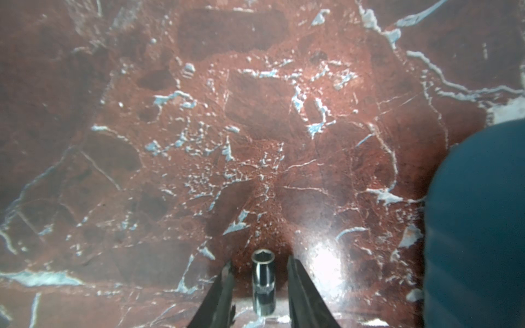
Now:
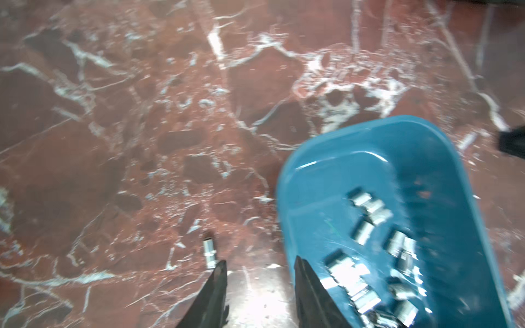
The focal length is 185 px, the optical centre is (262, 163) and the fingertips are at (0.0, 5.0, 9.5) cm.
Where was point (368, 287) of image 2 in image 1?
out of view
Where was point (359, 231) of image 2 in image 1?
out of view
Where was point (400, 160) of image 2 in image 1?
out of view
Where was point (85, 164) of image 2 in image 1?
[24, 51]
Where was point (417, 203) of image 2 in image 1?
out of view
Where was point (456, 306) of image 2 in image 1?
out of view
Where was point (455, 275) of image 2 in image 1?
out of view
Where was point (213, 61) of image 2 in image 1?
out of view
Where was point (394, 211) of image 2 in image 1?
out of view
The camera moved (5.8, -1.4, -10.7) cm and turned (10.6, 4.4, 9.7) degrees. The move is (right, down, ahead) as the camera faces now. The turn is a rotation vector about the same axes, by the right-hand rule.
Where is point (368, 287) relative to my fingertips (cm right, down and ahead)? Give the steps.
In image 1: out of view, so can't triangulate
Depth ≈ 19.2 cm
Right of the camera ≈ 11.1 cm
Down from the camera ≈ 12.2 cm
Offset = (right, down, depth) - fingertips = (11.1, 12.2, 19.2) - (0.0, 5.0, 9.5) = (11.1, 7.2, 9.7) cm
Would closing now pinch that exact spot? no
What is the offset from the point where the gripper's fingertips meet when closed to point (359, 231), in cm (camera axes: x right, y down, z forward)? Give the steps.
In image 1: out of view, so can't triangulate
Depth ≈ 20.4 cm
Right of the camera ≈ 10.7 cm
Down from the camera ≈ 7.1 cm
Offset = (right, down, depth) - fingertips = (10.7, 7.1, 20.4) - (0.0, 5.0, 9.5) = (10.7, 2.1, 10.9) cm
Would closing now pinch that exact spot? no
